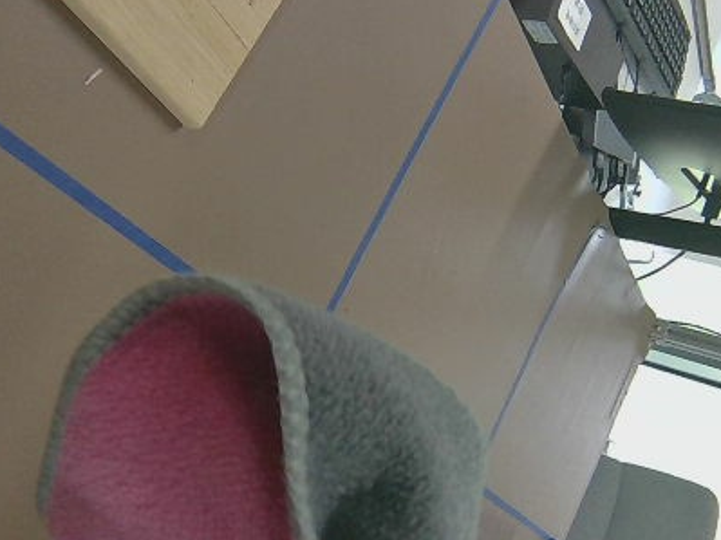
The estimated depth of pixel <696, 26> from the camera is 151.6 cm.
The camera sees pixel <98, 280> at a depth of 52.2 cm.
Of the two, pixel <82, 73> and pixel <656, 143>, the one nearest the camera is pixel <82, 73>.
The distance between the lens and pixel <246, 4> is 54.3 cm.
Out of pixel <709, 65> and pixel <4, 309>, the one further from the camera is pixel <709, 65>.
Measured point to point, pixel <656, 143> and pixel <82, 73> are 75.6 cm apart.
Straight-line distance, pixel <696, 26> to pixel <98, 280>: 132.4 cm.
